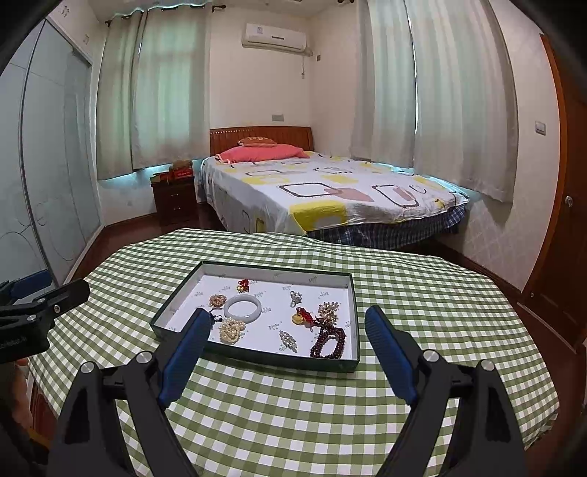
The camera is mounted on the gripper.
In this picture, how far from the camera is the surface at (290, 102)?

2.53 m

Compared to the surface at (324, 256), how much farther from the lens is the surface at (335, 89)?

1.58 m

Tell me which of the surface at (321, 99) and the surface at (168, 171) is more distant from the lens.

The surface at (321, 99)

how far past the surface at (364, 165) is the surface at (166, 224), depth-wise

0.31 m

